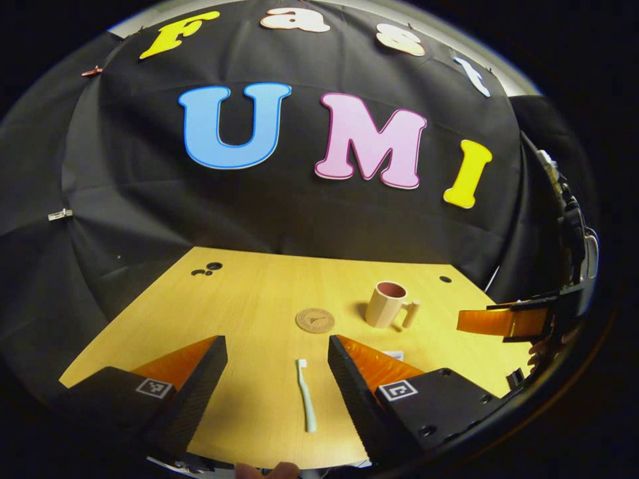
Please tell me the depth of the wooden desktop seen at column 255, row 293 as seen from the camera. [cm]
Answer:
About 54.0cm from the camera.
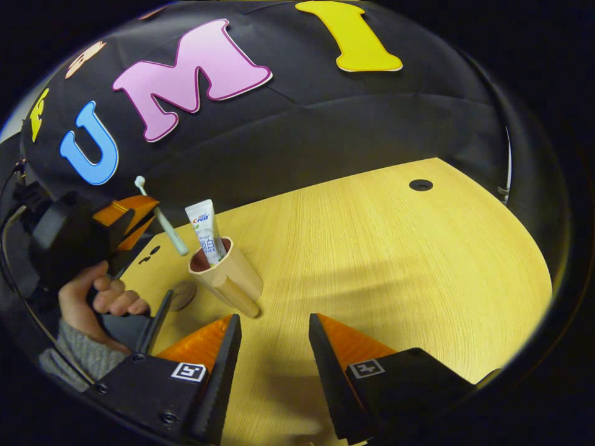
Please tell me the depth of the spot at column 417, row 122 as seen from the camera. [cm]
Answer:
About 37.0cm from the camera.
